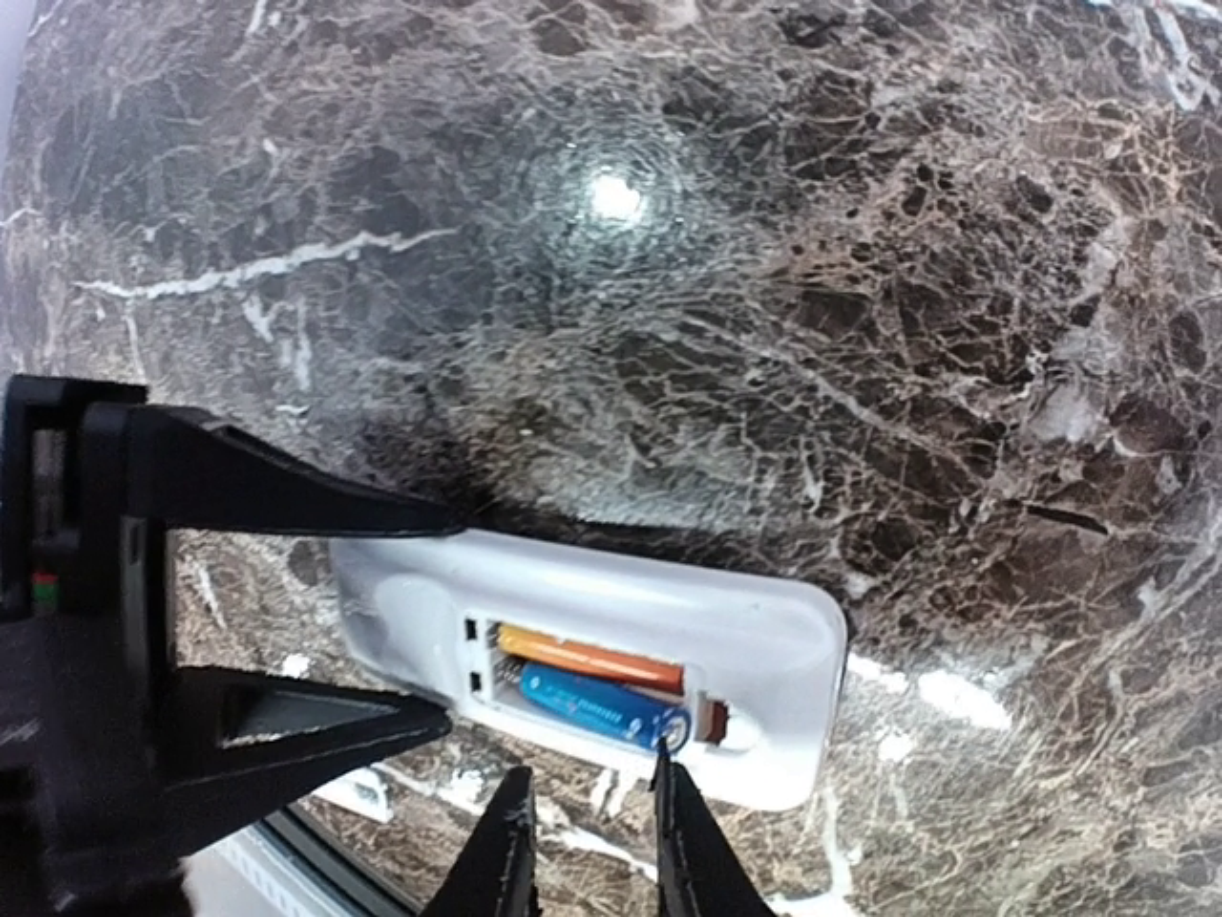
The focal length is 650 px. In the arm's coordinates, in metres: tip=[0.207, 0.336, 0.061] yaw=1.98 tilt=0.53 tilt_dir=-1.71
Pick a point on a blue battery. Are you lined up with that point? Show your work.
Blue battery: pixel (604, 707)
Spot straight below the gripper: (663, 707)
Offset right in the picture ≈ -0.013 m
Offset up in the picture ≈ -0.003 m
Picture right, in the arm's axes = (cos(yaw), sin(yaw)) = (cos(1.98), sin(1.98)) = (-0.398, 0.917)
Picture up, in the arm's axes = (-sin(yaw), cos(yaw)) = (-0.917, -0.398)
Move = offset right · picture right + offset up · picture up = -0.013 · (-0.398, 0.917) + (-0.003) · (-0.917, -0.398) = (0.008, -0.011) m
Goal = tip + move = (0.207, 0.336) + (0.008, -0.011) = (0.215, 0.325) m
Length of the move = √(0.008² + (-0.011)²) = 0.014 m
Lined up (within 0.02 m)? 0.014 < 0.02, so yes
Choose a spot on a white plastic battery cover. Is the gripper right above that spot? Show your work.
White plastic battery cover: pixel (757, 640)
Spot straight below the gripper: (663, 707)
Offset right in the picture ≈ 0.016 m
Offset up in the picture ≈ 0.016 m
Picture right, in the arm's axes = (cos(yaw), sin(yaw)) = (cos(1.98), sin(1.98)) = (-0.398, 0.917)
Picture up, in the arm's axes = (-sin(yaw), cos(yaw)) = (-0.917, -0.398)
Move = offset right · picture right + offset up · picture up = 0.016 · (-0.398, 0.917) + 0.016 · (-0.917, -0.398) = (-0.021, 0.008) m
Goal = tip + move = (0.207, 0.336) + (-0.021, 0.008) = (0.186, 0.344) m
Length of the move = √((-0.021)² + 0.008²) = 0.022 m
Lined up (within 0.02 m)? 0.022 ≥ 0.02, so no
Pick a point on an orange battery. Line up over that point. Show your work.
Orange battery: pixel (516, 640)
Spot straight below the gripper: (663, 707)
Offset right in the picture ≈ -0.035 m
Offset up in the picture ≈ 0.007 m
Picture right, in the arm's axes = (cos(yaw), sin(yaw)) = (cos(1.98), sin(1.98)) = (-0.398, 0.917)
Picture up, in the arm's axes = (-sin(yaw), cos(yaw)) = (-0.917, -0.398)
Move = offset right · picture right + offset up · picture up = -0.035 · (-0.398, 0.917) + 0.007 · (-0.917, -0.398) = (0.008, -0.035) m
Goal = tip + move = (0.207, 0.336) + (0.008, -0.035) = (0.215, 0.301) m
Length of the move = √(0.008² + (-0.035)²) = 0.036 m
Lined up before moving (within 0.02 m)? 0.036 ≥ 0.02, so no
